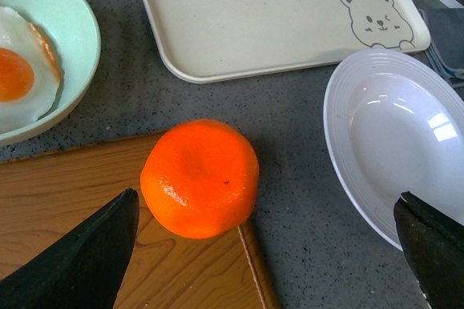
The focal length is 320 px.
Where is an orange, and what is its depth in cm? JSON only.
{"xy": [200, 170], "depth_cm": 18.1}
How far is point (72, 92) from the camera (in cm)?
21.5
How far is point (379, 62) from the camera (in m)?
0.33
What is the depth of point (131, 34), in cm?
27.9
